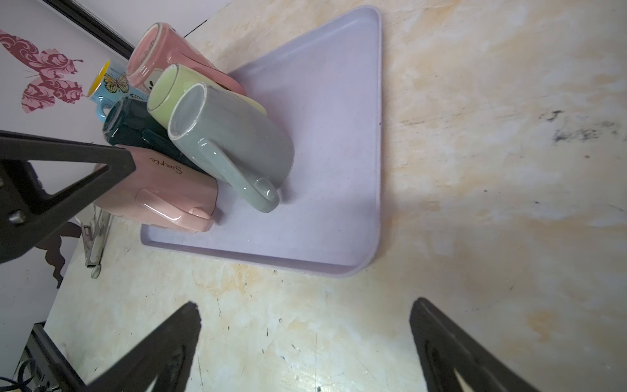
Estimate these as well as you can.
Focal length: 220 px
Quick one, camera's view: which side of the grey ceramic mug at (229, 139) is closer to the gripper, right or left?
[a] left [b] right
b
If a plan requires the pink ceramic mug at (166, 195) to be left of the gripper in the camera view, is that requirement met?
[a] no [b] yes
b
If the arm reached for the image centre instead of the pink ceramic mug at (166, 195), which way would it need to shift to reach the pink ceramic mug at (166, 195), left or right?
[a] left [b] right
a
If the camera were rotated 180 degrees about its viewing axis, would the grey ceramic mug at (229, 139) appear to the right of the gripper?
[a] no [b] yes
b
